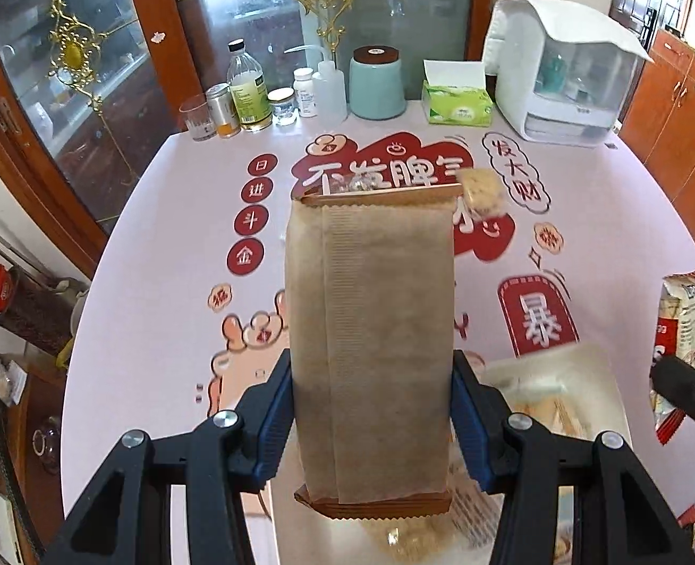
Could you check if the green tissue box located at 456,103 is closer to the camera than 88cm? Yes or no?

Yes

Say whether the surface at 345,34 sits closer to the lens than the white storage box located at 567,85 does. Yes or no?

No

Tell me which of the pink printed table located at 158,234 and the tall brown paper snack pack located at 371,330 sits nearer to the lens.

The tall brown paper snack pack

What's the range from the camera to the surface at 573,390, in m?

0.268m

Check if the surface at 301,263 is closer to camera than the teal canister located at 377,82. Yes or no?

Yes

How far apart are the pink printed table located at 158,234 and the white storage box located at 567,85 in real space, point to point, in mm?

766mm

